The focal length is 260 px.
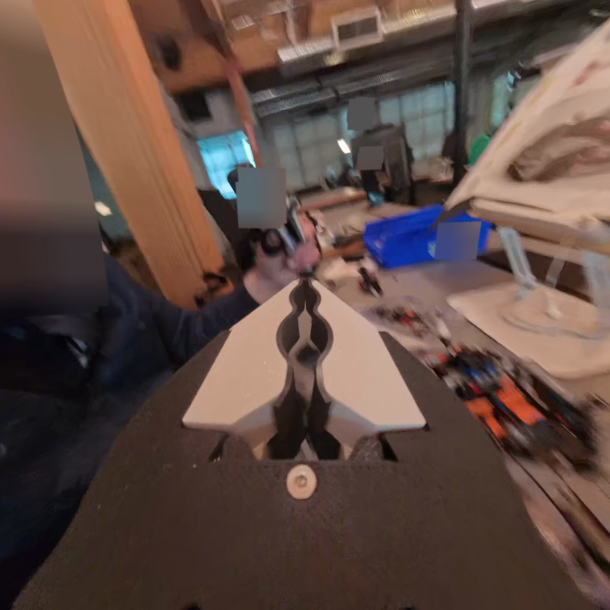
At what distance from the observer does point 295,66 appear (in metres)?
4.000

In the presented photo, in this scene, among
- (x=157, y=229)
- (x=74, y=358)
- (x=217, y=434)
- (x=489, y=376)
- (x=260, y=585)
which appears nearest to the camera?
(x=260, y=585)

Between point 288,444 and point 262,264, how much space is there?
26.1 cm

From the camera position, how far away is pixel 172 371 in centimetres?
46.4

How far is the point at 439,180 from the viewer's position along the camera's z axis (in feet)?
9.306

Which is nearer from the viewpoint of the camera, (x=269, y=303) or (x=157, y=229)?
(x=269, y=303)

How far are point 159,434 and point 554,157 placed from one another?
0.465 m

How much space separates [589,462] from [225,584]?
0.892ft

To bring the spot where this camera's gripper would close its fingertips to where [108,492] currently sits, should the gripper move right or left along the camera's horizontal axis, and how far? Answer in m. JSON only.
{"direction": "left", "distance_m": 0.040}

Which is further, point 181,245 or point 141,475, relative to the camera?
point 181,245

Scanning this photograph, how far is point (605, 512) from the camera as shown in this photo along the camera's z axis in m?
0.162

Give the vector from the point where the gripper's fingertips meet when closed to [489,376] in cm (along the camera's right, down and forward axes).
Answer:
(18.5, 8.6, 10.4)

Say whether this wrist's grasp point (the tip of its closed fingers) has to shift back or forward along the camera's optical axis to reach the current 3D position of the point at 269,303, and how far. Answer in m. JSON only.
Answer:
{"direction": "back", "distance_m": 0.043}

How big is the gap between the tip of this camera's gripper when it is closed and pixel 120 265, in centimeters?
42.1

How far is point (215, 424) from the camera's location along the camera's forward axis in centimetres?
6.3

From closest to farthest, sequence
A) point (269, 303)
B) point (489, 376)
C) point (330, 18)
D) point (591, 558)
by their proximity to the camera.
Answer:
point (269, 303), point (591, 558), point (489, 376), point (330, 18)

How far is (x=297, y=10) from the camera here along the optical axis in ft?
12.052

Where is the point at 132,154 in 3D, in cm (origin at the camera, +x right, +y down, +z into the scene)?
(-44.8, -38.9, 66.3)

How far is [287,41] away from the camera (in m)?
3.759

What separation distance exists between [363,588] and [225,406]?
0.044 meters

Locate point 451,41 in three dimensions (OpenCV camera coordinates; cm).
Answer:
(274.5, -492.7, 479.1)

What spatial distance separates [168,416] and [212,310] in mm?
441

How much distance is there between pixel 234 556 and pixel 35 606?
3.0 cm

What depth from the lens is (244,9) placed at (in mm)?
3532

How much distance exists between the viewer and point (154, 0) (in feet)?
10.382

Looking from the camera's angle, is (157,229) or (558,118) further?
(157,229)

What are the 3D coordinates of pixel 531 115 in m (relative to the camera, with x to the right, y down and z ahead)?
(0.387, -0.323, 0.436)
